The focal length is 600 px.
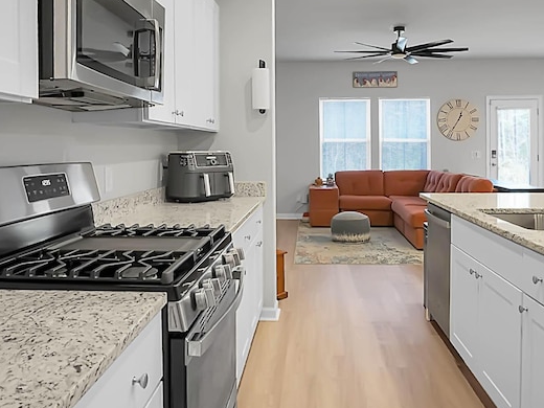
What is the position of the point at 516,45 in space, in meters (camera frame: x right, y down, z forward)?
(3.56, -2.31, 8.80)

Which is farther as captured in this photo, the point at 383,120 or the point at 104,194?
the point at 383,120

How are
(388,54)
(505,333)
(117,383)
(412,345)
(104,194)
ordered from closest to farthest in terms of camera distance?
1. (117,383)
2. (505,333)
3. (104,194)
4. (412,345)
5. (388,54)

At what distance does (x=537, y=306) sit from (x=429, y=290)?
2.05 meters

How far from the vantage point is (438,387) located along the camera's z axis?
2996 millimetres

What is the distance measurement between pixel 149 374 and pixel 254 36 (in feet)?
10.3

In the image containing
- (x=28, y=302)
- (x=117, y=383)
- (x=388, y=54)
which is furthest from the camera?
(x=388, y=54)

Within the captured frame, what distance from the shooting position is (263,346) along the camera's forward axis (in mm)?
3638

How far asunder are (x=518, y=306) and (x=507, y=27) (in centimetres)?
628

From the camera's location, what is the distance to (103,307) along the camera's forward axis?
126cm

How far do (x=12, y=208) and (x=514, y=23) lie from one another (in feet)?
23.0

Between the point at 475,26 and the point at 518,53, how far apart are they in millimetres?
2532

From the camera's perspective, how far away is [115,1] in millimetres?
1945

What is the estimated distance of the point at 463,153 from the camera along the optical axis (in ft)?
33.1

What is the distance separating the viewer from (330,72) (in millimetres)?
10194

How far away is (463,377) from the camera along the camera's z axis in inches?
123

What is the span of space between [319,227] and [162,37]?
7016 millimetres

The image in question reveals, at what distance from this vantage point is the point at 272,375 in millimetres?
3179

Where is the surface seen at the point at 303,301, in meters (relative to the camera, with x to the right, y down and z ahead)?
(0.25, 0.77, 4.72)

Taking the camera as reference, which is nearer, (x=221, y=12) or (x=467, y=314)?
(x=467, y=314)

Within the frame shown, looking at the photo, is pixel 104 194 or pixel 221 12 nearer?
pixel 104 194

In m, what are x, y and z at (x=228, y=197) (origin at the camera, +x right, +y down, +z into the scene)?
(-0.28, -0.04, 3.88)

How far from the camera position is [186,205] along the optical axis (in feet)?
11.5
